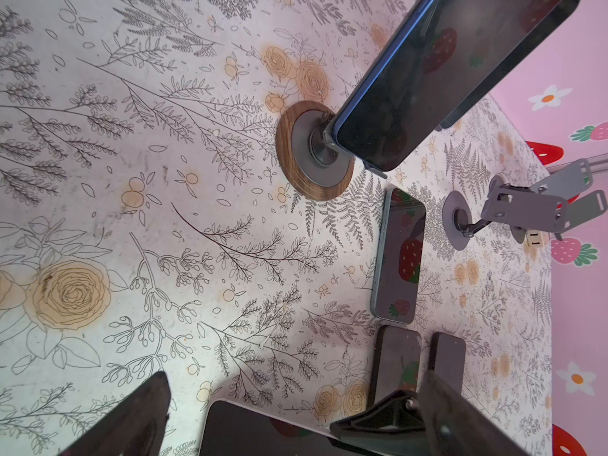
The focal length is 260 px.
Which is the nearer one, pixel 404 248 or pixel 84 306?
pixel 84 306

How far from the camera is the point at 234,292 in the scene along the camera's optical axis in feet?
0.671

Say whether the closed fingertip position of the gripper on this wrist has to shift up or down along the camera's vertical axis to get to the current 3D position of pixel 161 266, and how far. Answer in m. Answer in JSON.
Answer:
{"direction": "up", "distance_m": 0.029}

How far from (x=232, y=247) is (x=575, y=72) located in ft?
2.270

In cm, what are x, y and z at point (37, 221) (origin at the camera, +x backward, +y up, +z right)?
(-14.5, 0.4, -15.7)

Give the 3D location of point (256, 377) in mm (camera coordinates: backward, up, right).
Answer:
(-207, -117, -39)

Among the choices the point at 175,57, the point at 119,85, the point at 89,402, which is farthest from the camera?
the point at 175,57

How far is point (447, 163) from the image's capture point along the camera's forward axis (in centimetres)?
40.8

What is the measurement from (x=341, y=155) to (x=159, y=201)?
0.176 m

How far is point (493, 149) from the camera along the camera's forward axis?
1.682 feet

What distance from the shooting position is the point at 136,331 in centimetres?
16.5

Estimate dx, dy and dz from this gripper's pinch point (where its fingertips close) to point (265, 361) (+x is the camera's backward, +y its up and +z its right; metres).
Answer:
(-0.121, -0.052, -0.029)

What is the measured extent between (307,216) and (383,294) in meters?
0.125

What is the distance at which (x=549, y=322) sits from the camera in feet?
1.959

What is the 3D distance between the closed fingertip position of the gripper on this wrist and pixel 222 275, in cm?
12.6

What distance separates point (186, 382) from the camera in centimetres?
17.8

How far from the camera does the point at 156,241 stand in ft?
0.585

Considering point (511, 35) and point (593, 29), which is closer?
point (511, 35)

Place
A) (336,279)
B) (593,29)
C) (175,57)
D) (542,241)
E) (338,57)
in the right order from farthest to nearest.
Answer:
(542,241), (593,29), (338,57), (336,279), (175,57)

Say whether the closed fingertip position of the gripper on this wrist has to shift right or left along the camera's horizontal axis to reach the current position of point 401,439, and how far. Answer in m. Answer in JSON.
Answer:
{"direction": "right", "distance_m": 0.060}

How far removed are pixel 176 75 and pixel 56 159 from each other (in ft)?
0.324

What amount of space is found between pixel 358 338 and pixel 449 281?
194mm

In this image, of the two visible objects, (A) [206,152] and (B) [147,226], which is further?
(A) [206,152]

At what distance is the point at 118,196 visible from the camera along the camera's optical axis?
16.9cm

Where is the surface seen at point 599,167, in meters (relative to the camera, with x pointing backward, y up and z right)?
(-0.665, 0.140, 0.733)

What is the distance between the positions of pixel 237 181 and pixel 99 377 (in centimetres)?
15.6

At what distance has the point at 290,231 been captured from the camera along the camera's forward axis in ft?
0.785
